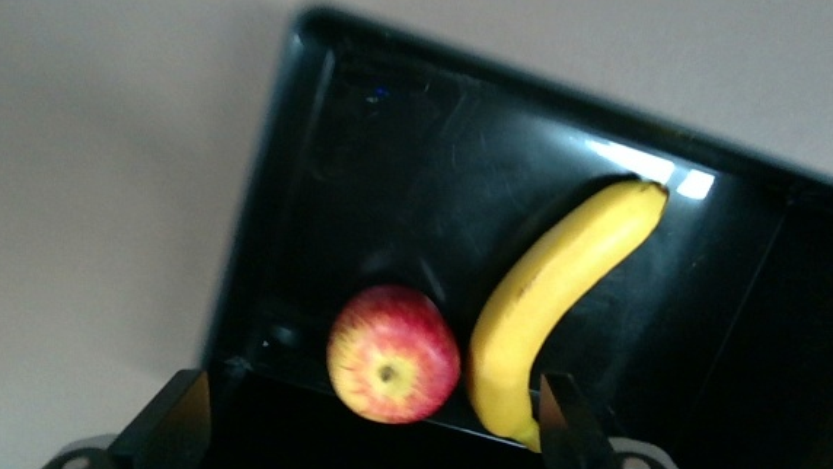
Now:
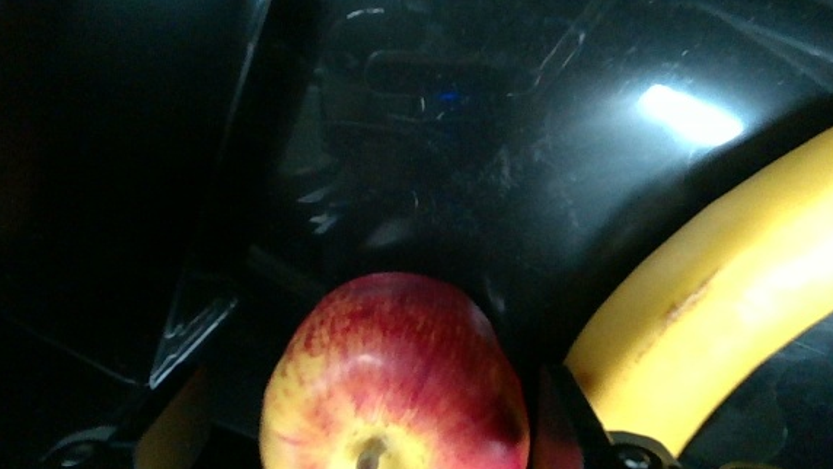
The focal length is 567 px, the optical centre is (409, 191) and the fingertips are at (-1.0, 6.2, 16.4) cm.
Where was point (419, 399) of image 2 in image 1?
[408, 343]
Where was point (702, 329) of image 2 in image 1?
[535, 300]
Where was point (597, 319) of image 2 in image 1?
[490, 300]
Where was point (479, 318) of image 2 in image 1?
[431, 304]
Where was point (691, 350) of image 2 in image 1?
[530, 310]
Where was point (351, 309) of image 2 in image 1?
[370, 305]
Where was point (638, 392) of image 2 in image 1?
[508, 333]
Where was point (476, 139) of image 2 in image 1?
[422, 211]
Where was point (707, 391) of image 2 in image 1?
[539, 328]
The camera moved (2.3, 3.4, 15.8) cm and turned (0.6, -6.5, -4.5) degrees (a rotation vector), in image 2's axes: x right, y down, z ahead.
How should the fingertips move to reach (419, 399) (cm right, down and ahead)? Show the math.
Match in image 1: (408, 343)
Lens distortion: small
Without the rotation = (408, 343) rotated by (-0.6, 6.5, 4.5) degrees = (460, 352)
Parallax in y = 352 - 399 = -47 px
Pixels from centre = 352 - 191 = 161 px
Depth = (focal length × move down - pixels from centre × move ahead) / parallax = (567 × 3.4 - 161 × 15.8) / (-47) = (1927.8 - 2543.8) / (-47) = -616 / (-47) = 13.1 cm
Right of the camera = (x - centre x) × depth / focal length = (419 - 409) × 13.1 / 567 = 0.2 cm
Down from the camera = (y - centre y) × depth / focal length = (399 - 191) × 13.1 / 567 = 4.8 cm
From the fingertips = (right, down, depth) - fingertips = (0.2, 4.8, 13.1) - (-1.0, 6.2, 16.4) = (1.2, -1.4, -3.3) cm
Would closing now pinch that exact spot? maybe
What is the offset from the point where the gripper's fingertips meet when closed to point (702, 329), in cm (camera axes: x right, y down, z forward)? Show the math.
Match in image 1: (535, 300)
Lens distortion: small
Without the rotation = (535, 300) rotated by (-0.6, 6.5, 4.5) degrees = (595, 322)
Parallax in x = 595 - 702 = -107 px
Pixels from centre = 595 - 409 = 186 px
Depth = (focal length × move right - pixels from centre × move ahead) / parallax = (567 × 2.3 - 186 × 15.8) / (-107) = (1304.1 - 2938.8) / (-107) = -1634.7 / (-107) = 15.3 cm
Right of the camera = (x - centre x) × depth / focal length = (702 - 409) × 15.3 / 567 = 7.9 cm
Down from the camera = (y - centre y) × depth / focal length = (329 - 191) × 15.3 / 567 = 3.7 cm
From the fingertips = (right, down, depth) - fingertips = (7.9, 3.7, 15.3) - (-1.0, 6.2, 16.4) = (8.9, -2.5, -1.1) cm
Would closing now pinch that exact spot? no
